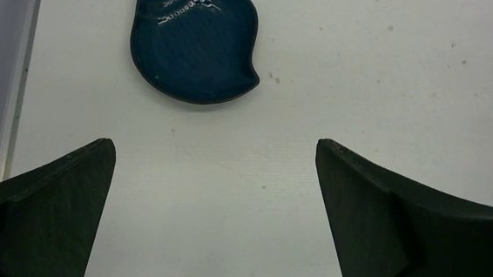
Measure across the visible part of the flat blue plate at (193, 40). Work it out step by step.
Physical size ≈ 13.7 cm
Opposite edges: (133, 24), (254, 43)
Apparent size = sqrt((254 - 133)^2 + (43 - 24)^2) = 122 px
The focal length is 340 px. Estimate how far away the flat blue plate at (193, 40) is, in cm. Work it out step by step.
Depth = focal length * physical size / apparent size = 340 * 13.7 / 122 = 38.2 cm
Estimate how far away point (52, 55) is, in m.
0.412
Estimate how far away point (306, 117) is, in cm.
41.2
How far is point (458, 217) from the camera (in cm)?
6.2
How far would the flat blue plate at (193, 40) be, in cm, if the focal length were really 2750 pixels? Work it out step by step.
Depth = focal length * physical size / apparent size = 2750 * 13.7 / 122 = 308.8 cm
